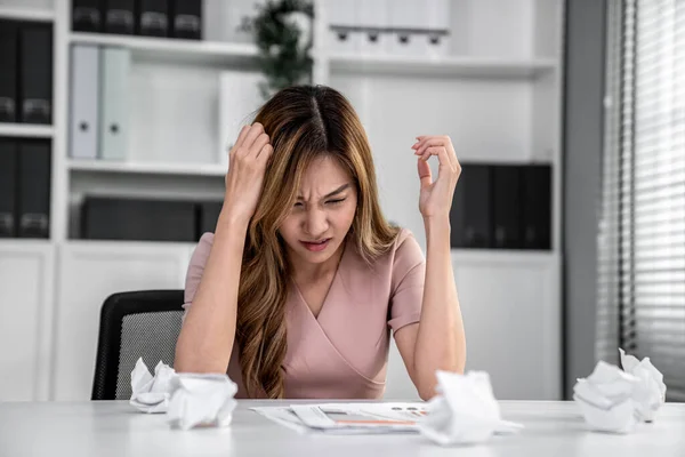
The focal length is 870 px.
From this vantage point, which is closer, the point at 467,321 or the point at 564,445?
the point at 564,445

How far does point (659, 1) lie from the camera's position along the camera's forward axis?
269cm

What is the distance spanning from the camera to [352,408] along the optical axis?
1.10 meters

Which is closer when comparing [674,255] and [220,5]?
[674,255]

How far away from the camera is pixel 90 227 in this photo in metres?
2.85

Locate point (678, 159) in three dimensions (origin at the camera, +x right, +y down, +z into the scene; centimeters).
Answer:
(97, -20, 251)

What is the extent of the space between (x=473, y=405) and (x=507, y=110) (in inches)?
102

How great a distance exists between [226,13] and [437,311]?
77.4 inches

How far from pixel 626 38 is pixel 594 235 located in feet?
2.16

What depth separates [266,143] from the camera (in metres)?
1.54

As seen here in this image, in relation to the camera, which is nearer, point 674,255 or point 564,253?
point 674,255

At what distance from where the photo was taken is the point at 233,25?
10.3 ft

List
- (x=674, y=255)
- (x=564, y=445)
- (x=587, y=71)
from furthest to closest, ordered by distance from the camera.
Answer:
(x=587, y=71) → (x=674, y=255) → (x=564, y=445)

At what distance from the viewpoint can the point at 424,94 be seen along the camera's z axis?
3.26m

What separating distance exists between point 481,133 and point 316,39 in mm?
724

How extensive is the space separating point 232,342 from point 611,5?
2049mm

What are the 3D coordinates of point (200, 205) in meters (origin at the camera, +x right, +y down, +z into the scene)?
(-0.48, -0.08, 2.93)

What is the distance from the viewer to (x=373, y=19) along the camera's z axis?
122 inches

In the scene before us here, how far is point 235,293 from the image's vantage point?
4.81 ft

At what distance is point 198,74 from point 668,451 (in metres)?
2.53

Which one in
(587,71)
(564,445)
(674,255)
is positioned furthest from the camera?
(587,71)

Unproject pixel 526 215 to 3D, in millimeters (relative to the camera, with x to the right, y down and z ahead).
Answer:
(645, -46, 3037)

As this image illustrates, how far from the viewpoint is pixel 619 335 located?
2844mm
